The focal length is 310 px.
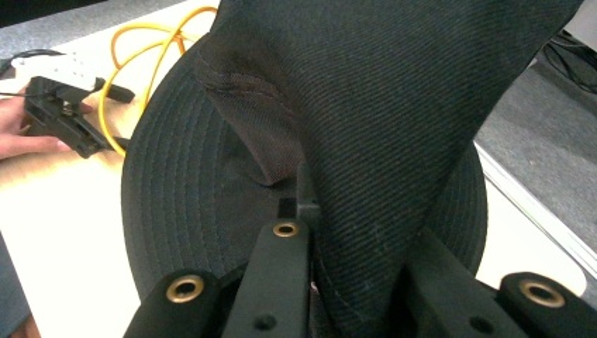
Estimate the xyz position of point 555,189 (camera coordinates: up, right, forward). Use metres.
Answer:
(-0.083, 1.031, 1.216)

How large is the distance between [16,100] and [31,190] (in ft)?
0.404

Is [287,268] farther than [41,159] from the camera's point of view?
No

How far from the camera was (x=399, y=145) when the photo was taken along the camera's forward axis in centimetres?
6.7

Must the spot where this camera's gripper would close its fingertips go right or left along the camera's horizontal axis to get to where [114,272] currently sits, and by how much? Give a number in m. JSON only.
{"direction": "left", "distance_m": 0.236}

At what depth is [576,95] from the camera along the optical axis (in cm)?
147.0

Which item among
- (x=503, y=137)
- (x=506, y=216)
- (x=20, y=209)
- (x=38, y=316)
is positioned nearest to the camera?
(x=38, y=316)

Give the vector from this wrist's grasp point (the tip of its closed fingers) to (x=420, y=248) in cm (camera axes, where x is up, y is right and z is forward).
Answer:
(-1.3, 2.0, -3.9)

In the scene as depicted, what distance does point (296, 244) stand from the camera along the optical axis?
0.072m

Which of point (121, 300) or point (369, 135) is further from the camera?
point (121, 300)

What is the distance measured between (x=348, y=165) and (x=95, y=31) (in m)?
1.602

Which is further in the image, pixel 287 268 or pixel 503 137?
pixel 503 137

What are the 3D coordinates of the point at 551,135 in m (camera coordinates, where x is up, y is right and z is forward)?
(0.144, 1.116, 1.338)

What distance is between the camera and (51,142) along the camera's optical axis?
404 millimetres

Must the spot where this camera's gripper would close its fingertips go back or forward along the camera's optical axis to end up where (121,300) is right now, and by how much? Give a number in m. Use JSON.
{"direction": "forward", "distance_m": 0.251}

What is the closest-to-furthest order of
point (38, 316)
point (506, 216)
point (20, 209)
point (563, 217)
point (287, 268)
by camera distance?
point (287, 268) → point (38, 316) → point (20, 209) → point (506, 216) → point (563, 217)

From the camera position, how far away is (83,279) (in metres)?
0.371

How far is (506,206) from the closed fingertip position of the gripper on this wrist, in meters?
0.478

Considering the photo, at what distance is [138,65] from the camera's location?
530mm

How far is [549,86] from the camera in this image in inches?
58.25

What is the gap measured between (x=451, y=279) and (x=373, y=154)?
30 mm

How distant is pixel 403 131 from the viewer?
0.067m

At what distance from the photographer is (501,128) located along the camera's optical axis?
1.325 metres

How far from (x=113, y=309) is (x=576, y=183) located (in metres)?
1.616

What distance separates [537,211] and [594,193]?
0.301 metres

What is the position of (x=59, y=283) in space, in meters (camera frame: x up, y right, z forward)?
(-0.140, -0.289, 0.368)

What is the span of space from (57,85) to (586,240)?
5.250 ft
